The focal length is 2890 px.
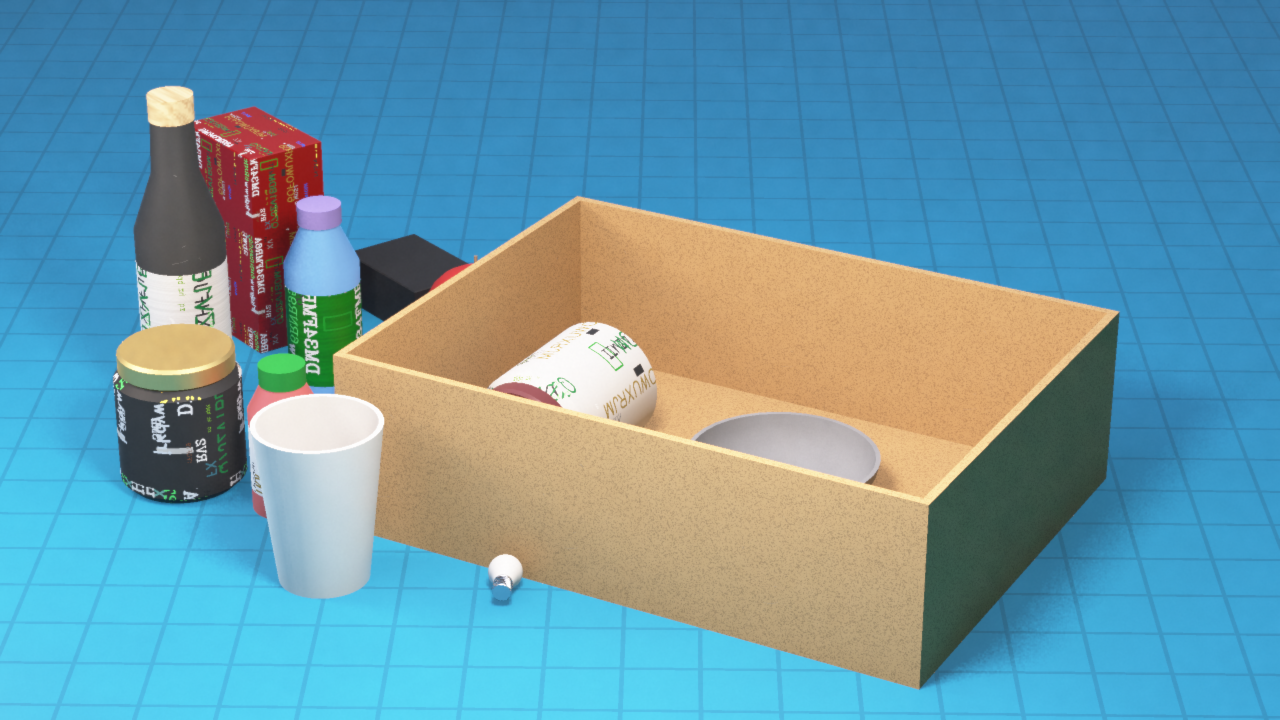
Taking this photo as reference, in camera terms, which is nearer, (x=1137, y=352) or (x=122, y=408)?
(x=122, y=408)

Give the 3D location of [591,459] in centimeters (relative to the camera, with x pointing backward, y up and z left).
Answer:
(-171.2, -5.9, 2.9)

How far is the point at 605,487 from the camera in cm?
171.4

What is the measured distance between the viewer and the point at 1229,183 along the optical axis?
2.368m

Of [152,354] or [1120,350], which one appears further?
[1120,350]

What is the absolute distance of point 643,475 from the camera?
5.567 ft

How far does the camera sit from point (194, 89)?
8.412 ft

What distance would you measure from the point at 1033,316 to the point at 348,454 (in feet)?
1.527

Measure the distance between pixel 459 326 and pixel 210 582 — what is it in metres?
0.252

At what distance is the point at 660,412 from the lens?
1.974 m

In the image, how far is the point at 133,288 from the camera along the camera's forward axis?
85.37 inches

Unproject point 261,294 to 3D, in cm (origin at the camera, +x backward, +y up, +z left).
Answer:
(-204.6, 4.6, 26.8)

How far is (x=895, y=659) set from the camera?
1.657 m

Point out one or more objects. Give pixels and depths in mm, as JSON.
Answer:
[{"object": "cup", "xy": [320, 489], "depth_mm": 1707}, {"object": "bottle", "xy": [179, 225], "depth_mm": 1892}]

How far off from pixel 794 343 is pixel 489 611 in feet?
1.130

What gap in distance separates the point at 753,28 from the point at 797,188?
1.328 ft

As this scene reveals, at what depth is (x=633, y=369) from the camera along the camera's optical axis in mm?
1884

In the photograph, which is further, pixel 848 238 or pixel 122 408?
pixel 848 238
